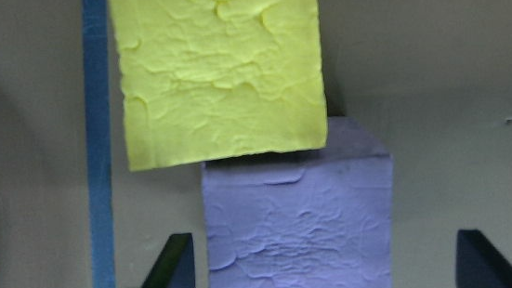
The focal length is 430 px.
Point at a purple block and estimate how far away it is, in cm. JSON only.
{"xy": [298, 221], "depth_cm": 14.0}
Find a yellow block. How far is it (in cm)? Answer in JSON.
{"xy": [217, 44], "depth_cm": 12.8}
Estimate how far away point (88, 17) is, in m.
0.18
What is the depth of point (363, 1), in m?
0.19
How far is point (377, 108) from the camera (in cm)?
19.9
